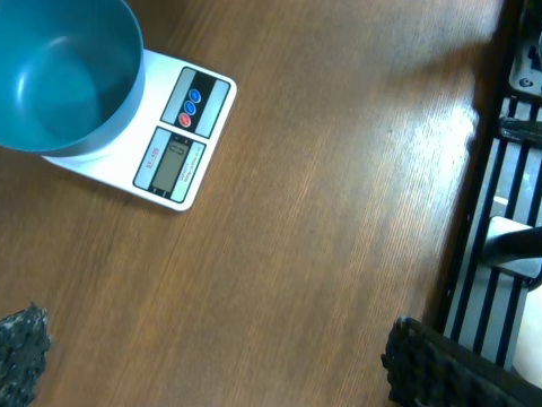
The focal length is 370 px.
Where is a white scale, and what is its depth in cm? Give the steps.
Position in the image: (153, 163)
Edge pixels: (117, 187), (167, 56)
Size in the image = sqrt((167 - 117)^2 + (187 - 56)^2) = 140 px
Actual size ≈ 15.3 cm
Distance = focal length * actual size / size in the image = 370 * 15.3 / 140 = 40.4 cm
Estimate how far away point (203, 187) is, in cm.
38.7
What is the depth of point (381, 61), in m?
0.404
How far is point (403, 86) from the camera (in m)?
0.397
